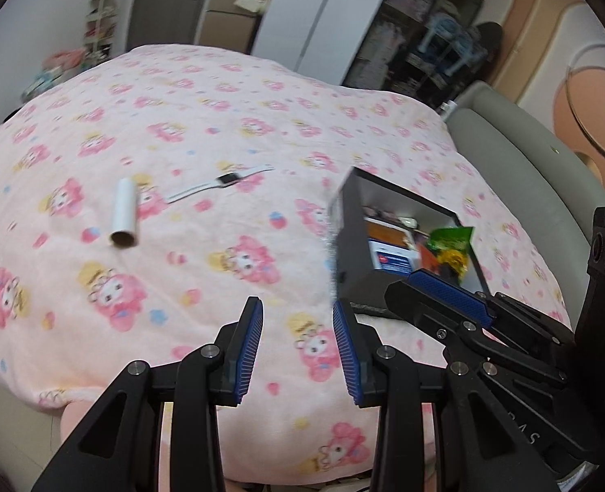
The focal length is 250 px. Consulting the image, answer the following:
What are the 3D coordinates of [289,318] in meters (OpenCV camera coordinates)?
(-0.017, 0.097, 0.327)

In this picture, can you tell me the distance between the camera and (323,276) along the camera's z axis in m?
0.393

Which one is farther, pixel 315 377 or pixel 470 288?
pixel 470 288

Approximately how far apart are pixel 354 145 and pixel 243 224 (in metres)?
0.530

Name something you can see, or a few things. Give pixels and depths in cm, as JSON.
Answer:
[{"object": "white tube", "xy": [125, 214], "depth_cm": 28.7}, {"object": "pink cartoon-print blanket", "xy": [175, 110], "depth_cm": 52.0}]

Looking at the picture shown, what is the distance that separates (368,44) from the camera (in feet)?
4.867

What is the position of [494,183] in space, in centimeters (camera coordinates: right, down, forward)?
(88.6, -28.0, 87.5)

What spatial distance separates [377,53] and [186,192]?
2047 millimetres

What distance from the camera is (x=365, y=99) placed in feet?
3.393

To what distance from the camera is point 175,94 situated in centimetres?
57.6

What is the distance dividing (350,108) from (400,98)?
0.358 metres

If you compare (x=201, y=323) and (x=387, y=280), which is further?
(x=387, y=280)

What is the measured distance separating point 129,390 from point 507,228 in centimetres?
101.0

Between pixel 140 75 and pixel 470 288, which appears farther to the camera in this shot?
pixel 140 75

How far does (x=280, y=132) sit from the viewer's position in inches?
24.47

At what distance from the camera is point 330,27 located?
137.3 centimetres

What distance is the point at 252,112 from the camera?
2.106 feet

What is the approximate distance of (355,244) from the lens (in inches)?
14.26
